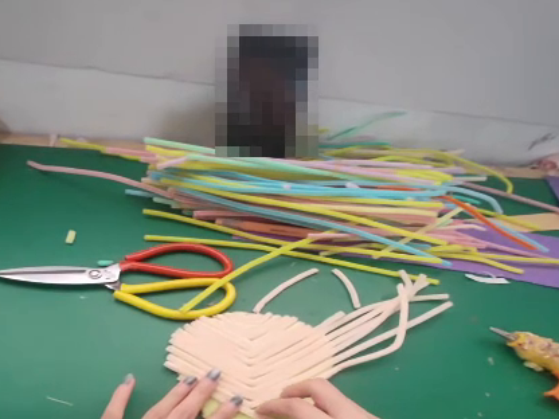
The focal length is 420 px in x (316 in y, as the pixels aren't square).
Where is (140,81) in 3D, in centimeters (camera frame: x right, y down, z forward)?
(-15.4, -17.8, 49.8)

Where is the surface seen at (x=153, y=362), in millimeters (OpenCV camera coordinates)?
(-97, 154, 292)

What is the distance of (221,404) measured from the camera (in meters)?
0.275

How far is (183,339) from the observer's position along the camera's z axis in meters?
0.312

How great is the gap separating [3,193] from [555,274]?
0.585 metres

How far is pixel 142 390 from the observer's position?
273mm

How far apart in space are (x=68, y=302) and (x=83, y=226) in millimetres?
111

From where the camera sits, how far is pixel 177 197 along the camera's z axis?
0.422m

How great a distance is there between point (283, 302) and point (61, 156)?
1.072 ft

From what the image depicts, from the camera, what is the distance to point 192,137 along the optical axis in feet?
1.782

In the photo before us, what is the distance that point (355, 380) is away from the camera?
32.1 cm

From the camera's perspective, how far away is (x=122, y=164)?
1.543 ft

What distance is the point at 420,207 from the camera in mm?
458

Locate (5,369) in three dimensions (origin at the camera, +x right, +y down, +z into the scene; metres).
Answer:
(-0.202, 0.152, 0.264)

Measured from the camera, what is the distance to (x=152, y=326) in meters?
0.316
